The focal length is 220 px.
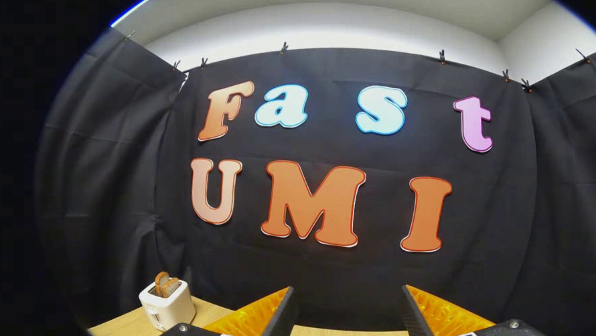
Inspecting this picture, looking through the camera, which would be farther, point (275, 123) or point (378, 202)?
point (275, 123)

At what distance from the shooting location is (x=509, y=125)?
22.61 inches

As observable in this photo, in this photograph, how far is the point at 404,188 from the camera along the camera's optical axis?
26.67 inches

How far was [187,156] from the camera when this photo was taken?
998 mm

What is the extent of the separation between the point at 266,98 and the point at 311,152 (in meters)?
0.350

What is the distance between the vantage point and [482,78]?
63.4 centimetres

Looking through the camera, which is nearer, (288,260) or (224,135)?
(288,260)

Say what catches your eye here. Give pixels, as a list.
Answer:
- small white toaster (167, 305)

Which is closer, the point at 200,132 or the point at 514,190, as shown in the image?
the point at 514,190

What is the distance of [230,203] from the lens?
0.880m

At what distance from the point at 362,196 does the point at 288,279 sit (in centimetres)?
46.6

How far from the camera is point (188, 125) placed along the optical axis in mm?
1020

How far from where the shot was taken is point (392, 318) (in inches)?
23.47

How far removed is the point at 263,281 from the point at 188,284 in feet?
1.829

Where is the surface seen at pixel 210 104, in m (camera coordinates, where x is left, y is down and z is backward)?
(0.446, -0.364, -0.992)

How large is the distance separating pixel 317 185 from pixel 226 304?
81.3 cm

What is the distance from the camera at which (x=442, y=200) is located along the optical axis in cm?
62.8

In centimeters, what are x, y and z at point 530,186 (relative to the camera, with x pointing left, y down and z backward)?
(-91.8, 3.8, -50.8)
